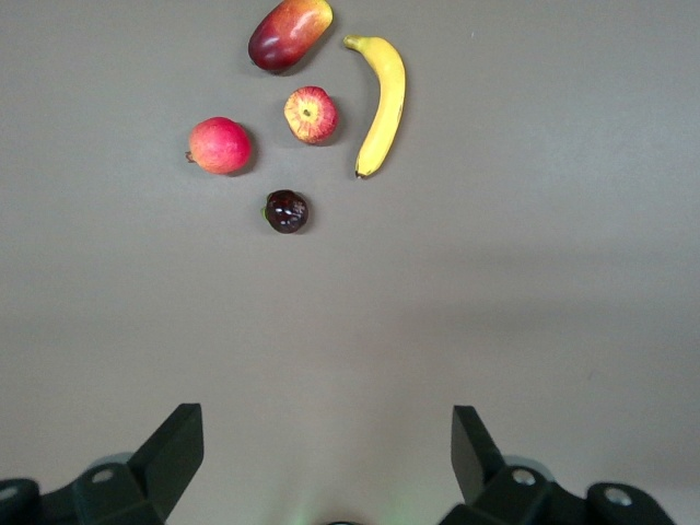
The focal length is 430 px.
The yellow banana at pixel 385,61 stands 3.8 cm high.
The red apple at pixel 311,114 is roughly 6.3 cm across.
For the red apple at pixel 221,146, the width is 7.9 cm.
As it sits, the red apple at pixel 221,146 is 7.1 cm tall.
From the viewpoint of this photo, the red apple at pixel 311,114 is 54.5 cm away.
